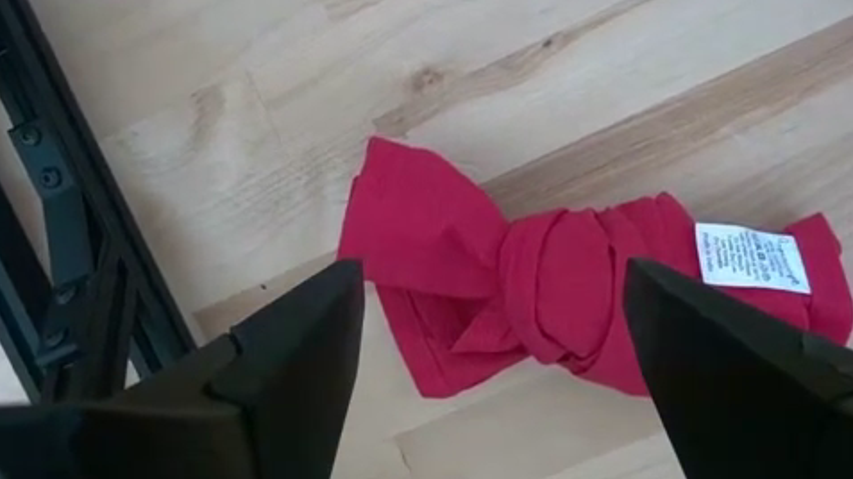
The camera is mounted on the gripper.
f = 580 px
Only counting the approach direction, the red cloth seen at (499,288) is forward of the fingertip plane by 105 mm.
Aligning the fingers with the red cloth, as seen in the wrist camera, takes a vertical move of 60 mm down.
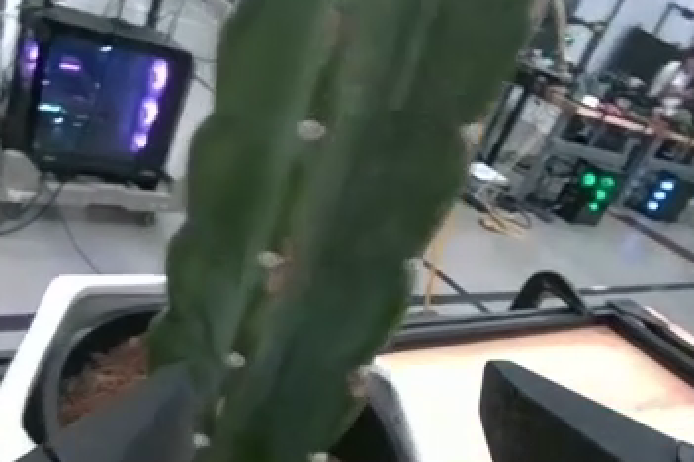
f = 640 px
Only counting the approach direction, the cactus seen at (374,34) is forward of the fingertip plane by 27 mm.
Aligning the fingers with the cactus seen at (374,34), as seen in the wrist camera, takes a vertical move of 58 mm up.
